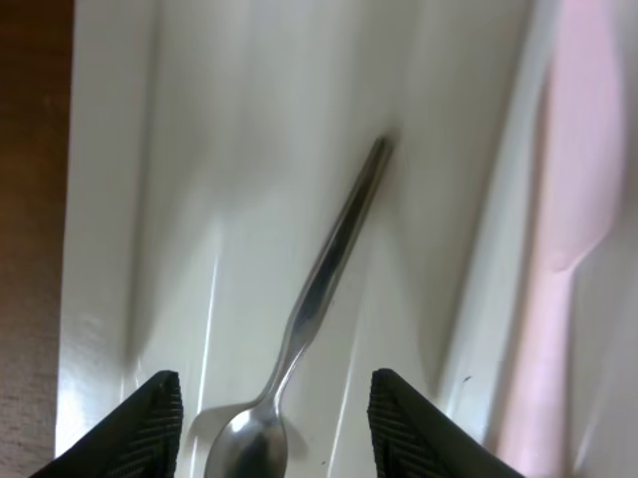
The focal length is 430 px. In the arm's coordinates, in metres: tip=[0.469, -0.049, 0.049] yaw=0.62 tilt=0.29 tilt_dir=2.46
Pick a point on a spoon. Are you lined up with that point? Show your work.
Spoon: pixel (247, 453)
Spot straight below the gripper: (286, 318)
Offset right in the picture ≈ -0.013 m
Offset up in the picture ≈ -0.051 m
Picture right, in the arm's axes = (cos(yaw), sin(yaw)) = (cos(0.62), sin(0.62)) = (0.814, 0.581)
Picture up, in the arm's axes = (-sin(yaw), cos(yaw)) = (-0.581, 0.814)
Move = offset right · picture right + offset up · picture up = -0.013 · (0.814, 0.581) + (-0.051) · (-0.581, 0.814) = (0.019, -0.049) m
New position = tip + move = (0.469, -0.049) + (0.019, -0.049) = (0.488, -0.098) m
Distance to move = √(0.019² + (-0.049)²) = 0.053 m
Lined up (within 0.02 m)? 0.053 ≥ 0.02, so no
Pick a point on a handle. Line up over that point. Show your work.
Handle: pixel (322, 283)
Spot straight below the gripper: (286, 318)
Offset right in the picture ≈ 0.011 m
Offset up in the picture ≈ 0.012 m
Picture right, in the arm's axes = (cos(yaw), sin(yaw)) = (cos(0.62), sin(0.62)) = (0.814, 0.581)
Picture up, in the arm's axes = (-sin(yaw), cos(yaw)) = (-0.581, 0.814)
Move = offset right · picture right + offset up · picture up = 0.011 · (0.814, 0.581) + 0.012 · (-0.581, 0.814) = (0.002, 0.016) m
New position = tip + move = (0.469, -0.049) + (0.002, 0.016) = (0.471, -0.033) m
Distance to move = √(0.002² + 0.016²) = 0.016 m
Lined up before moving (within 0.02 m)? 0.016 < 0.02, so yes
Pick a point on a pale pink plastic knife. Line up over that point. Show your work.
Pale pink plastic knife: pixel (578, 167)
Spot straight below the gripper: (286, 318)
Offset right in the picture ≈ 0.084 m
Offset up in the picture ≈ 0.049 m
Picture right, in the arm's axes = (cos(yaw), sin(yaw)) = (cos(0.62), sin(0.62)) = (0.814, 0.581)
Picture up, in the arm's axes = (-sin(yaw), cos(yaw)) = (-0.581, 0.814)
Move = offset right · picture right + offset up · picture up = 0.084 · (0.814, 0.581) + 0.049 · (-0.581, 0.814) = (0.040, 0.089) m
New position = tip + move = (0.469, -0.049) + (0.040, 0.089) = (0.509, 0.040) m
Distance to move = √(0.040² + 0.089²) = 0.098 m
Lined up before moving (within 0.02 m)? 0.098 ≥ 0.02, so no
